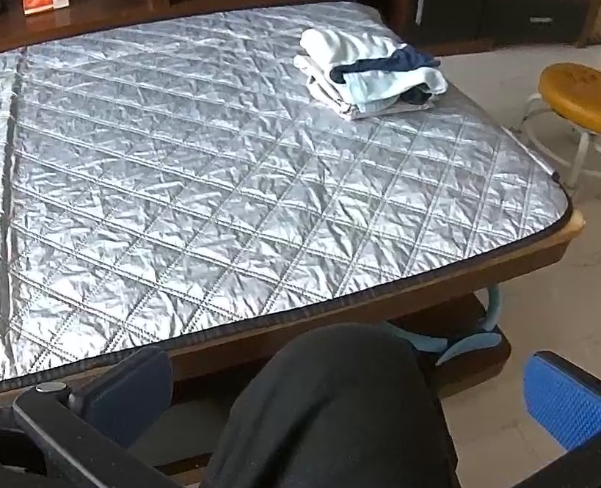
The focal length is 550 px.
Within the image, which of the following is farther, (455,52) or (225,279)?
(455,52)

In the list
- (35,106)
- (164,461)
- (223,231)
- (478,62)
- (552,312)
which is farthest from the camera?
(478,62)

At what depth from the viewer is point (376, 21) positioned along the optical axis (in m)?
0.972

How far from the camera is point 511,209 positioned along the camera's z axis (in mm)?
580

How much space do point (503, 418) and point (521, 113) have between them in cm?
97.0

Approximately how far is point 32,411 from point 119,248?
46.0cm

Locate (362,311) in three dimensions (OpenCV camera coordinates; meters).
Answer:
(0.056, 0.062, 0.499)

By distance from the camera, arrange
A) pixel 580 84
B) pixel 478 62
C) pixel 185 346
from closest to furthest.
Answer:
1. pixel 185 346
2. pixel 580 84
3. pixel 478 62

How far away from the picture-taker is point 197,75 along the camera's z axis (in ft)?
2.523

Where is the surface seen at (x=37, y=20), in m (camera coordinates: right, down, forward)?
(-0.714, -0.583, 1.266)

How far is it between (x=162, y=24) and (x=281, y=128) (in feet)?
1.291

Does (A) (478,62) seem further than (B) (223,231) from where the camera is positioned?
Yes

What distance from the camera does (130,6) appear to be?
1.303 m

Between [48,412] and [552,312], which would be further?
[552,312]

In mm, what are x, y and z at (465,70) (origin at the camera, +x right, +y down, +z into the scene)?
(521, -553, 1643)

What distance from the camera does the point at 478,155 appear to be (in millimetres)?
652

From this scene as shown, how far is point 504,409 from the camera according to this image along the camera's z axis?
0.848m

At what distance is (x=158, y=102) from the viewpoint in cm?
71.3

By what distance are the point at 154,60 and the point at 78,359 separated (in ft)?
1.737

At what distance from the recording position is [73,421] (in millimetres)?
79

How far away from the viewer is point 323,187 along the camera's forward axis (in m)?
0.596

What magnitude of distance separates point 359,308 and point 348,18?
2.130 feet

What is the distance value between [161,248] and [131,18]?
0.990 meters
